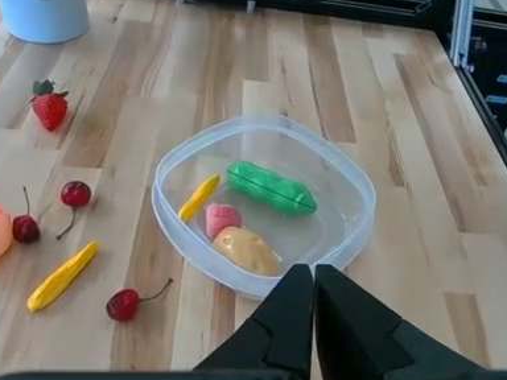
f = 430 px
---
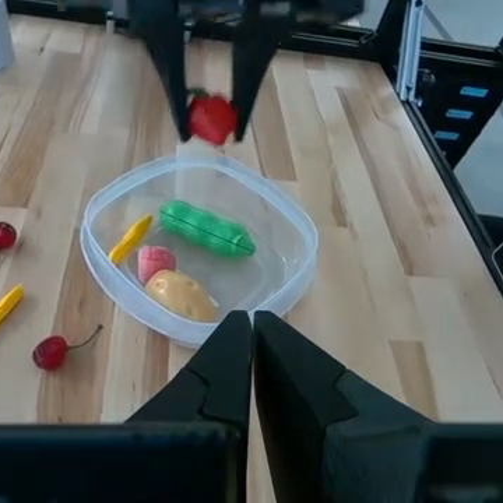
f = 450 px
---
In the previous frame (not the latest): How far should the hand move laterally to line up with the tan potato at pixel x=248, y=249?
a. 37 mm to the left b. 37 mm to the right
a
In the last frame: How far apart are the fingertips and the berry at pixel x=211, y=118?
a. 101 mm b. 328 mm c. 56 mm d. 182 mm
d
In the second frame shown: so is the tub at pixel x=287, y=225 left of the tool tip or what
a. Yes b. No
b
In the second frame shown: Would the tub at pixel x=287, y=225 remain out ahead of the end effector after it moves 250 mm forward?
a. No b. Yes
b
